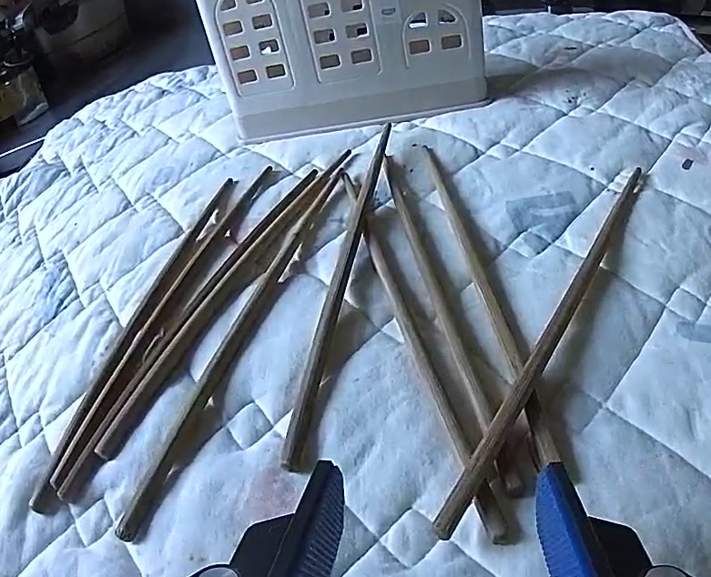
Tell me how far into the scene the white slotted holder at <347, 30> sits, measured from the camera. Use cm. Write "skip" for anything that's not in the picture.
35
